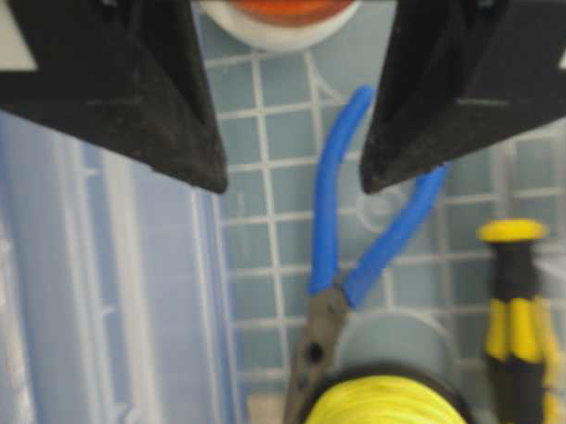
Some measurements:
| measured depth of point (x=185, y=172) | 129 millimetres |
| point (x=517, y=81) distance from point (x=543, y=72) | 4 millimetres |
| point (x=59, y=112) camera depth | 92 millimetres |
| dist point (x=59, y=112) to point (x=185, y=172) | 40 millimetres |
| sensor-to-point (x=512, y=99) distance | 88 millimetres |
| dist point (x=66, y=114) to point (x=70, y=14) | 20 millimetres |
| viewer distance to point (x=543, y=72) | 81 millimetres |
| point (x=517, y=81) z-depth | 83 millimetres |
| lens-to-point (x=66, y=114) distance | 93 millimetres |
